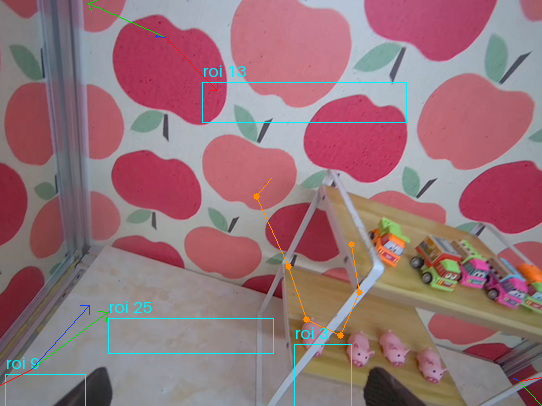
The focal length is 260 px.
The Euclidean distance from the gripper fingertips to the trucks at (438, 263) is 29.6 centimeters.
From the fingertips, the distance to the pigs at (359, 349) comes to 36.5 centimeters.
